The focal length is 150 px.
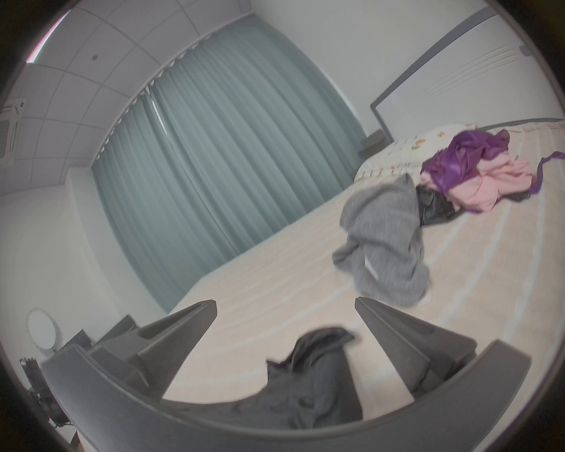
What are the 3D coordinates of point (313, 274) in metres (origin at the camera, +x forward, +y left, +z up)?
(0.345, -0.074, -0.113)

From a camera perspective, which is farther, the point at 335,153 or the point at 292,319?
the point at 335,153

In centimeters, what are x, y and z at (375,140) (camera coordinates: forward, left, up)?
(107.2, -79.8, 73.2)

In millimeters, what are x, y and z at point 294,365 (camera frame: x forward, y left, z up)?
(143, -15, -166)

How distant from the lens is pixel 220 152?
1.299m

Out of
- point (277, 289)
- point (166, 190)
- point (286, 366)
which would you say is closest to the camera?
point (286, 366)

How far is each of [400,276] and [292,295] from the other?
0.752 ft

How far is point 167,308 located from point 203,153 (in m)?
2.174

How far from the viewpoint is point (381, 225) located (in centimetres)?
19.4

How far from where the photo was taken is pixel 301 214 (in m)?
1.403

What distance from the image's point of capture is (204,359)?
0.804 ft

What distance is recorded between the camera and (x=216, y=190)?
137.7 cm

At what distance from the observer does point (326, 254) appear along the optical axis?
393mm

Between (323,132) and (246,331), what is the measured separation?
5.067 ft

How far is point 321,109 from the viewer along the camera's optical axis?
121.1 cm

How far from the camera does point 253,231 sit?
1.450m

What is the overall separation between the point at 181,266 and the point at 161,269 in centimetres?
36.9

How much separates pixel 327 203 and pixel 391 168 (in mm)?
464

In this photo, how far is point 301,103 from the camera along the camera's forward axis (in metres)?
1.196

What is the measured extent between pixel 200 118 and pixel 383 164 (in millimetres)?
1640

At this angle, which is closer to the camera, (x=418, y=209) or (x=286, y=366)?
(x=286, y=366)

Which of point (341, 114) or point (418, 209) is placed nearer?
point (418, 209)

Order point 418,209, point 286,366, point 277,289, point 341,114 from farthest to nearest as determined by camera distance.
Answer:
point 341,114
point 277,289
point 418,209
point 286,366
